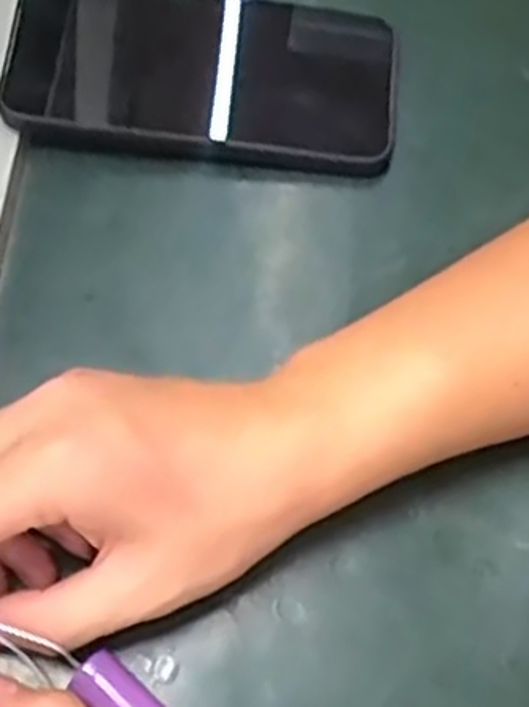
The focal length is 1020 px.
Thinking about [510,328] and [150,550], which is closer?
[150,550]

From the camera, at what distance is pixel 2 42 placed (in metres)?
0.420

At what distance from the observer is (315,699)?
0.347 m

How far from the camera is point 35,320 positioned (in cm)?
39.3

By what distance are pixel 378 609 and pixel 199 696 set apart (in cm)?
6.9

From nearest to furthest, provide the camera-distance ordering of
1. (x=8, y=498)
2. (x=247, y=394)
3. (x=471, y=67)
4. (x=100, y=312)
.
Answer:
(x=8, y=498), (x=247, y=394), (x=100, y=312), (x=471, y=67)

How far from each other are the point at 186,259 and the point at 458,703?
19.5 cm

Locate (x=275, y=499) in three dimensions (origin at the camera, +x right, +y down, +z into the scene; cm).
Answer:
(0.3, 4.7, 32.4)

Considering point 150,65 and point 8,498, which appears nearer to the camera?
point 8,498

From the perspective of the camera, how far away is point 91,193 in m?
0.413

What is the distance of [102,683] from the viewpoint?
32.9 centimetres

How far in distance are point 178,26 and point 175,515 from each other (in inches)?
8.99

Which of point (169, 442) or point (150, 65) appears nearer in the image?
point (169, 442)

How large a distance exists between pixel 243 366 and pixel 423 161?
0.375ft

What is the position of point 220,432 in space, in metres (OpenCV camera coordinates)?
(-0.015, 0.026, 0.329)

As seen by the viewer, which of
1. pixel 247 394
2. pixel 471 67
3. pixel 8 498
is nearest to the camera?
pixel 8 498

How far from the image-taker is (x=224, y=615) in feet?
1.163

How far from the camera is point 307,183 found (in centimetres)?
42.0

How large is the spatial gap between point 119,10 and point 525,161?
0.184 metres

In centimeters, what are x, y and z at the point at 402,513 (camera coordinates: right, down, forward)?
(5.0, 5.8, 37.2)

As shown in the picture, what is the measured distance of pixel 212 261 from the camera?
413 mm

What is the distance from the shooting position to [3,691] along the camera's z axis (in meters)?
0.311
